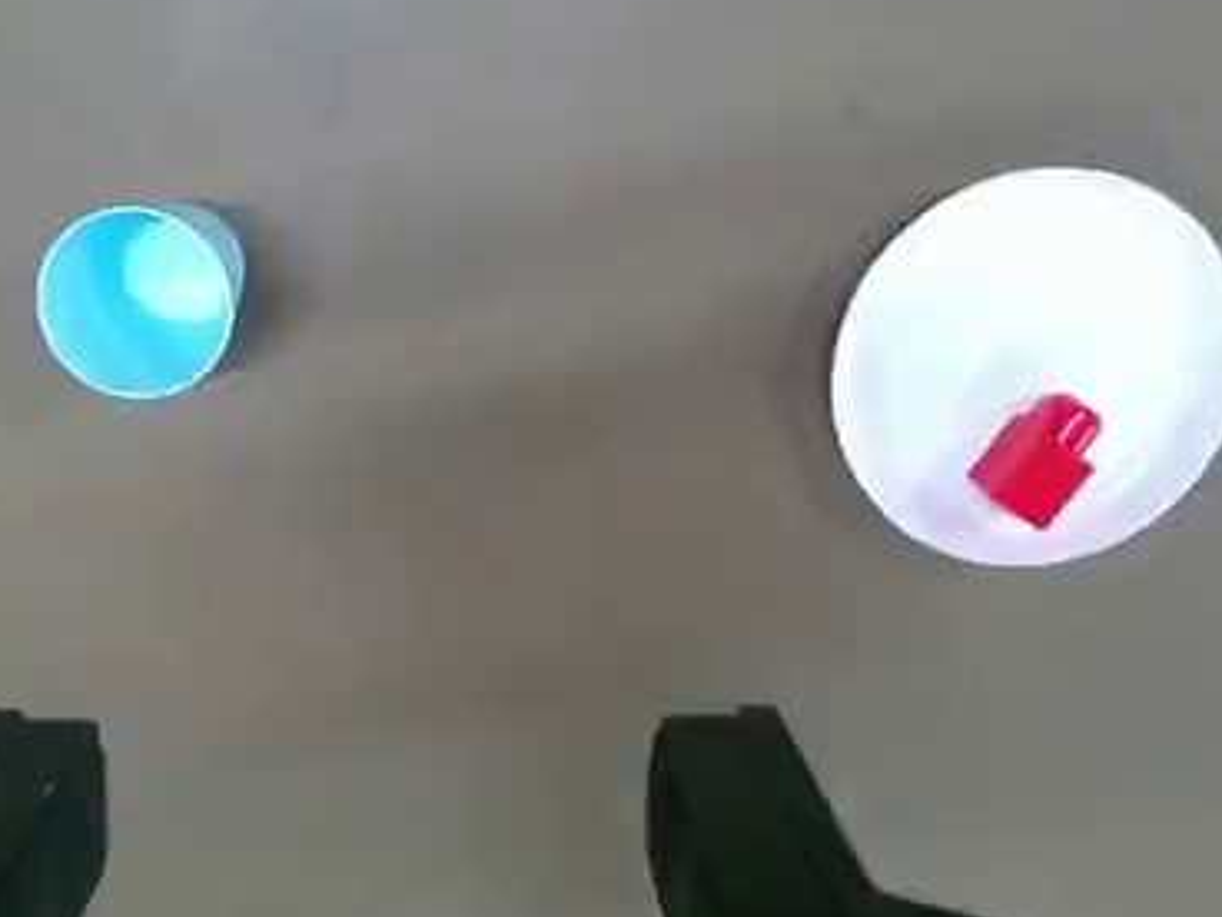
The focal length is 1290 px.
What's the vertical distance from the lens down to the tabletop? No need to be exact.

Roughly 0.57 m

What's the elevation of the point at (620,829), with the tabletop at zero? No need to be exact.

Roughly 0.00 m

